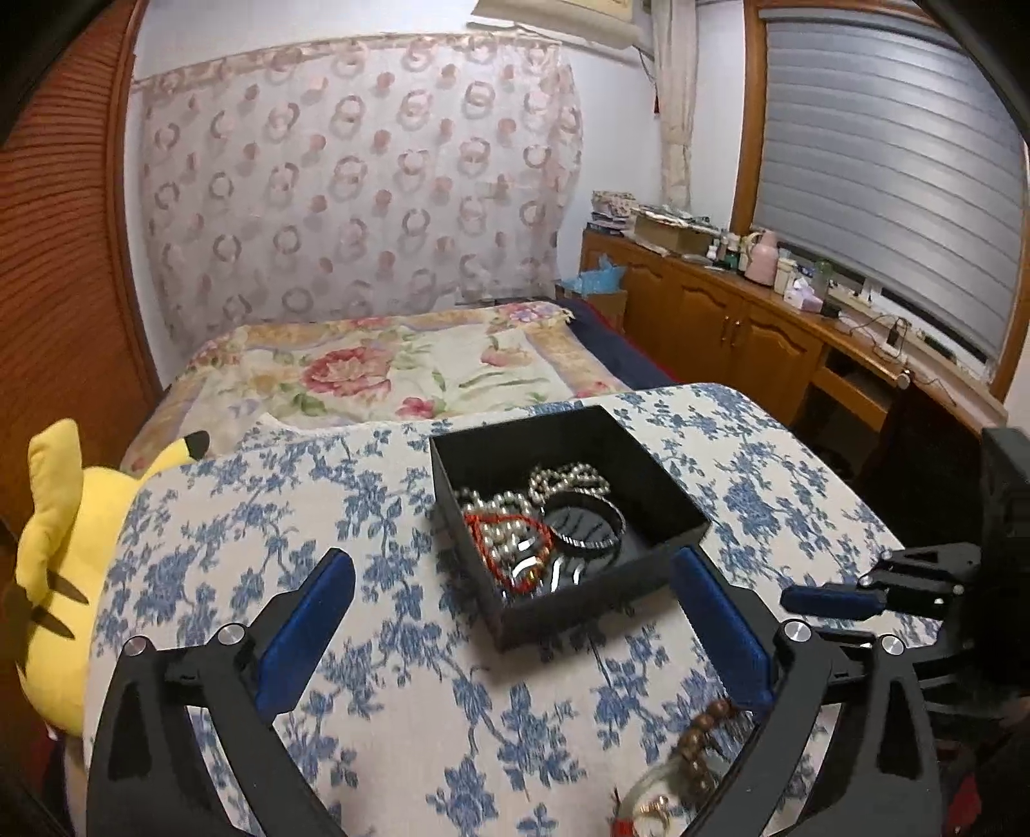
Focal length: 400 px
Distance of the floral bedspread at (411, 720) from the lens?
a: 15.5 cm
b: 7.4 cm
a: 15.5 cm
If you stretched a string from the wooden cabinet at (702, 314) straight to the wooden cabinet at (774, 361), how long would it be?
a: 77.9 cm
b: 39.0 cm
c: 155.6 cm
b: 39.0 cm
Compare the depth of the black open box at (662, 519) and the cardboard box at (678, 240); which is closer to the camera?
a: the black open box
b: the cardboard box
a: the black open box
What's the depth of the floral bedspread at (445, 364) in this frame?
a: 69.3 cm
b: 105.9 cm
b: 105.9 cm
